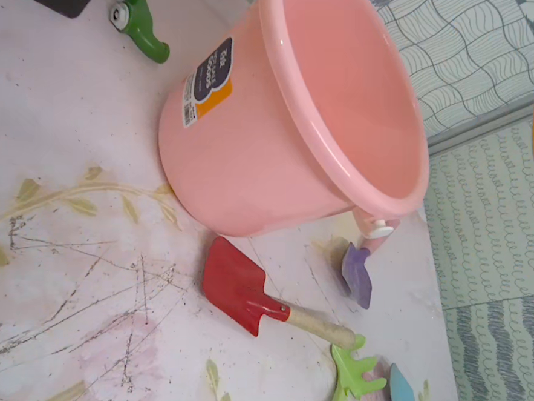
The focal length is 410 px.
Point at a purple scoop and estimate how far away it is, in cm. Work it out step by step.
Position in the image: (355, 274)
Endpoints: (354, 246), (357, 302)
Span in the image = √((357 − 354)² + (302 − 246)²) = 56 px
True span ≈ 7.4 cm
Depth = focal length × true span ÷ span in the image = 410 × 7.4 ÷ 56 = 54.2 cm
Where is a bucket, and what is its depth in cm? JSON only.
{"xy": [290, 125], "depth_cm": 26.3}
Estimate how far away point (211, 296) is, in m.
0.375
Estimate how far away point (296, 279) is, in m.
0.488
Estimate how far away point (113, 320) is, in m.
0.319
